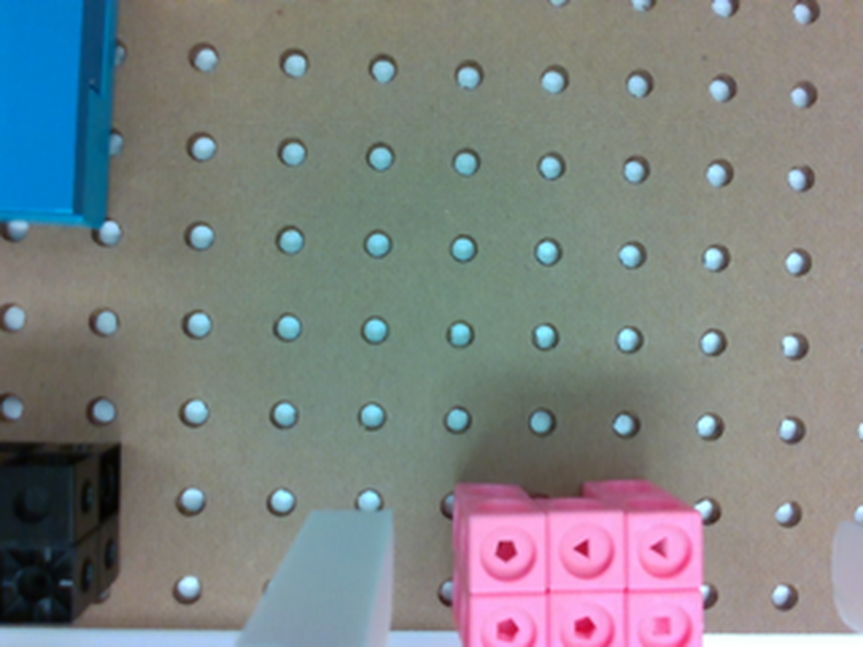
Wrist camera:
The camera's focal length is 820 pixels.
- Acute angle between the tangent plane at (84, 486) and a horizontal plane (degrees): 90 deg
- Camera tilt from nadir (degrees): 5 deg
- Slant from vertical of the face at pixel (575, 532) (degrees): 79 deg
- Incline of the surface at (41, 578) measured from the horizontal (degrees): 7 deg
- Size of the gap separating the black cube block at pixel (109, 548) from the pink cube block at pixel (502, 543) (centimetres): 9.2 cm
